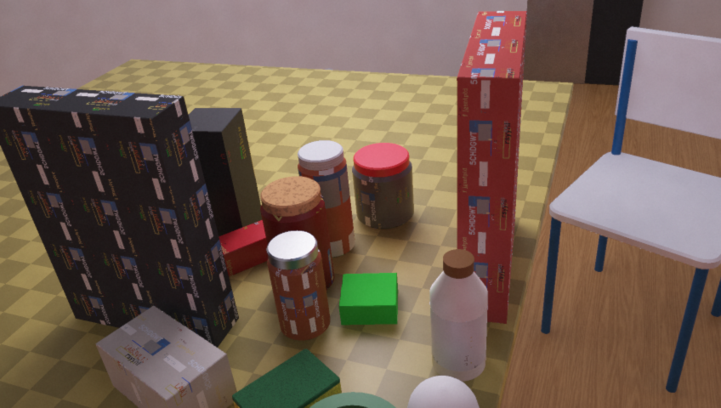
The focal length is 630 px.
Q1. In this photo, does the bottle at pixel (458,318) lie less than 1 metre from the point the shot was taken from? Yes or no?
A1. Yes

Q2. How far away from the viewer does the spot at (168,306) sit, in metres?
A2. 0.712 metres

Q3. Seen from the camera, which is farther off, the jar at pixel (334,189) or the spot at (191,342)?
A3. The jar at pixel (334,189)

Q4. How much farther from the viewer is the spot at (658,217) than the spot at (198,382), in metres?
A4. 1.041 metres

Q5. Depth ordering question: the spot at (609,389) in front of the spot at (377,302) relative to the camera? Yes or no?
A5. No

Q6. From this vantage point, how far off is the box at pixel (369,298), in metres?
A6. 0.732 metres

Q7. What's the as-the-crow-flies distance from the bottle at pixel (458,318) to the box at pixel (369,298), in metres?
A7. 0.150 metres

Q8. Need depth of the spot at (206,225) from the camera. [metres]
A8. 0.675 metres

